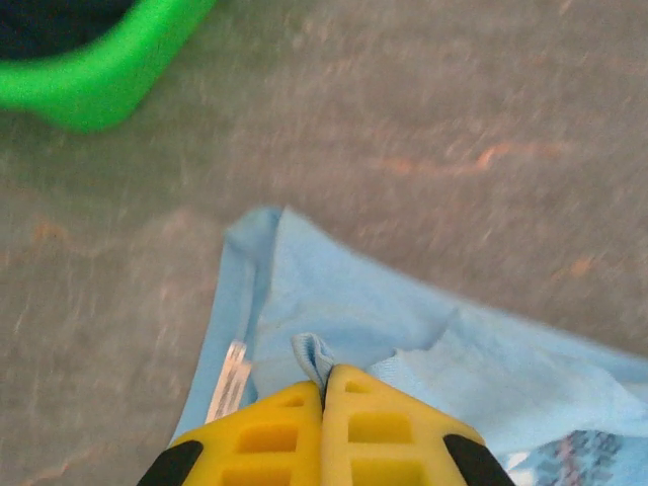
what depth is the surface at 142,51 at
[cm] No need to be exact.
about 18 cm
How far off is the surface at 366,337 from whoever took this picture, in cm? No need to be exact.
about 25 cm
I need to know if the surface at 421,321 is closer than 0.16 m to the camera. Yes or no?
no
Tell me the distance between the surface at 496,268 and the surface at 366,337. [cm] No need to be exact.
about 12 cm
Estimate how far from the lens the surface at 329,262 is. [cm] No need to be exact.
about 26 cm
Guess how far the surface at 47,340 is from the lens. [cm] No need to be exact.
about 23 cm
